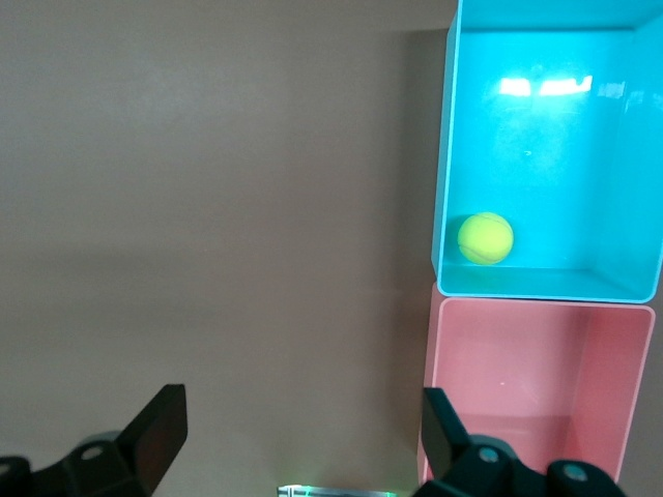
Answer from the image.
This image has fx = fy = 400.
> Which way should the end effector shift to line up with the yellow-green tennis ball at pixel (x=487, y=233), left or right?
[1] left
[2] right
2
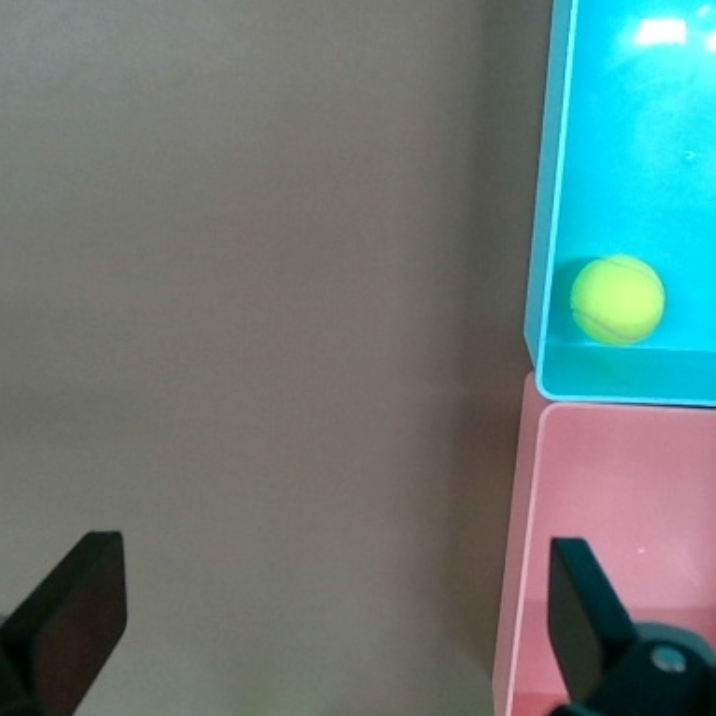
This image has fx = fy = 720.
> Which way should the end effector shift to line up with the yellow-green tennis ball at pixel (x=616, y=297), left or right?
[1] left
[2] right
2
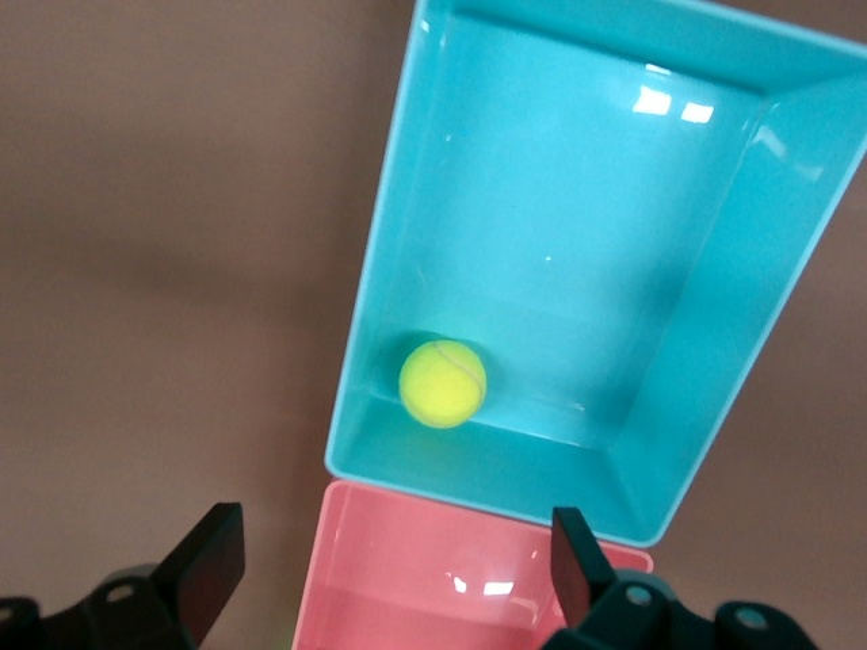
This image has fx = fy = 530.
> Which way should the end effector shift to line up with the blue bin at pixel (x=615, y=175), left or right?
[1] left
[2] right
2
